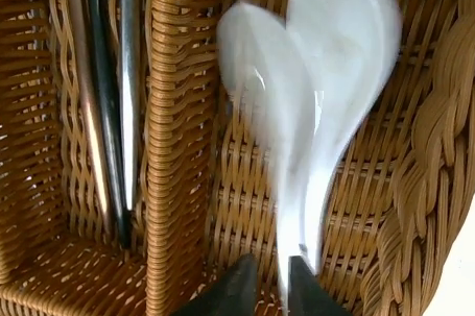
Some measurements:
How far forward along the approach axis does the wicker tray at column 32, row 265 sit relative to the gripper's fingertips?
34 millimetres.
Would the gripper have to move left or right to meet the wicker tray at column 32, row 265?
Left.
